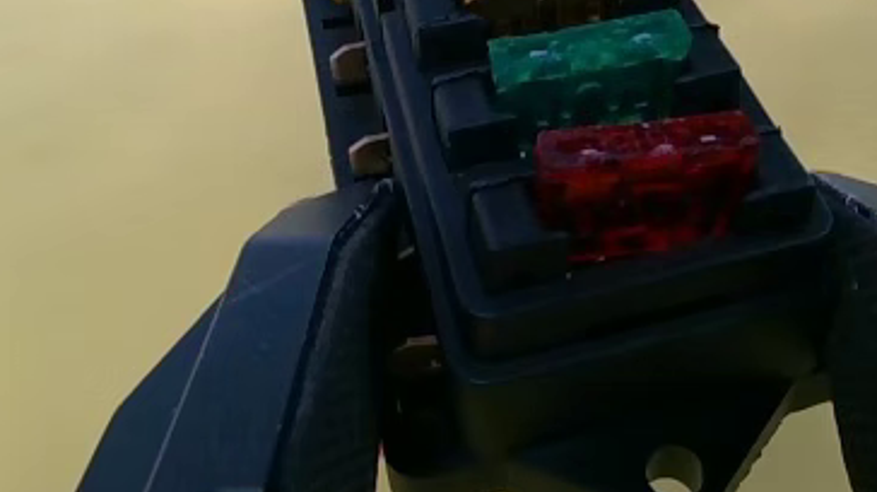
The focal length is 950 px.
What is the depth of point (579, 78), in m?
0.09
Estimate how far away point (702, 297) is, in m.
0.09
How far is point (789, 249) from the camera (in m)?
0.09
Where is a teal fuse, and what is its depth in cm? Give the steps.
Pixel: (601, 73)
Opposite edges: (497, 91), (682, 61)
Apparent size = √((682 − 497)² + (91 − 61)²) = 187 px
True size ≈ 1.9 cm
Depth = focal length × true size ÷ apparent size = 950 × 1.9 ÷ 187 = 9.7 cm
